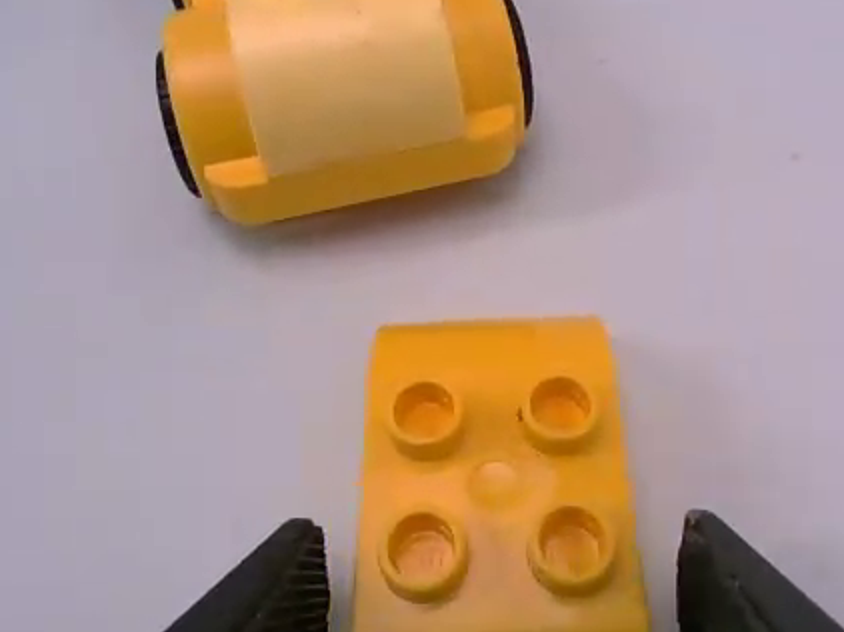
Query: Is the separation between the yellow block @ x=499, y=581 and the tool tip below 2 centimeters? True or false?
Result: True.
